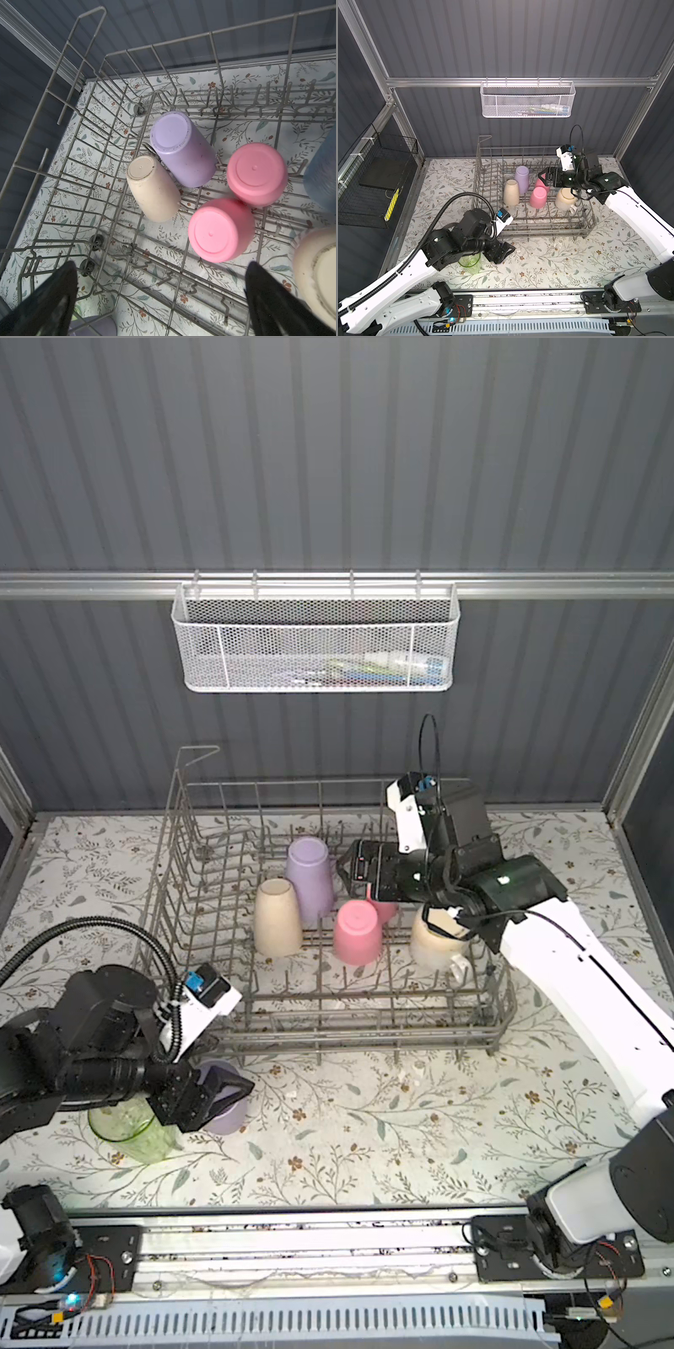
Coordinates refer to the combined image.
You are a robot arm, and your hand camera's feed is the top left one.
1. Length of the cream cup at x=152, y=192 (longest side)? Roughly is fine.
Somewhere around 120 millimetres.
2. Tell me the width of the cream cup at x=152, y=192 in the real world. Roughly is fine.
I'd say 66 millimetres.
